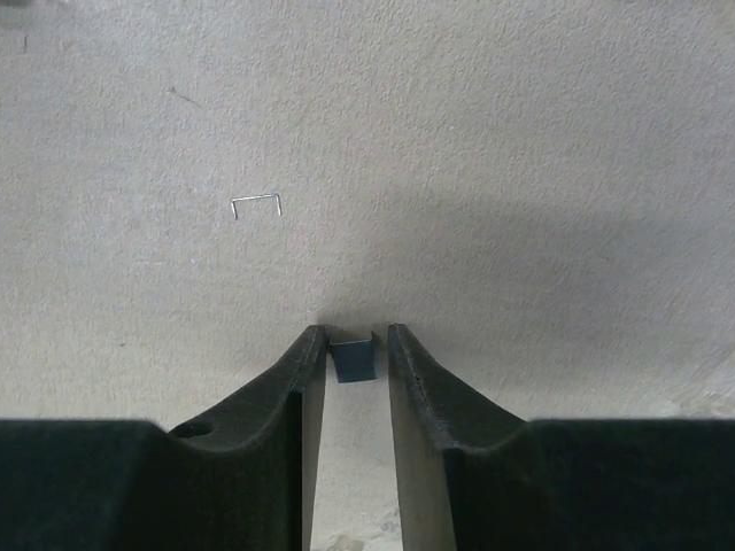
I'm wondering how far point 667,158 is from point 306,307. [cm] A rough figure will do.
Approx. 11 cm.
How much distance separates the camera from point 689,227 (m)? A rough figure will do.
Approx. 0.14 m.
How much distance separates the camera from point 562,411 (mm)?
Approx. 166 mm.
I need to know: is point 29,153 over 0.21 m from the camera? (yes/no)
No.
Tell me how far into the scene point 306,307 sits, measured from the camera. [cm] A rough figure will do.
Approx. 15 cm.
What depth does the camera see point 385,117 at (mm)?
Approx. 126 mm.
